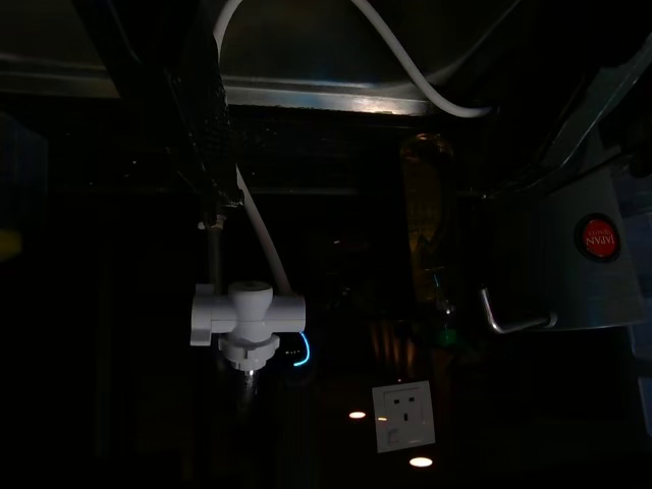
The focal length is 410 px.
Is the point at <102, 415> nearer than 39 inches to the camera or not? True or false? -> True.
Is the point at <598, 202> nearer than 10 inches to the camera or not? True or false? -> False.
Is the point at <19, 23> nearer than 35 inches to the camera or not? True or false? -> True.
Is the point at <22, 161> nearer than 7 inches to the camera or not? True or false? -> False.
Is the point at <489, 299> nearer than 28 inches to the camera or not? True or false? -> True.
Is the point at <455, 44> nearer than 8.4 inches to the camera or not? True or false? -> False.
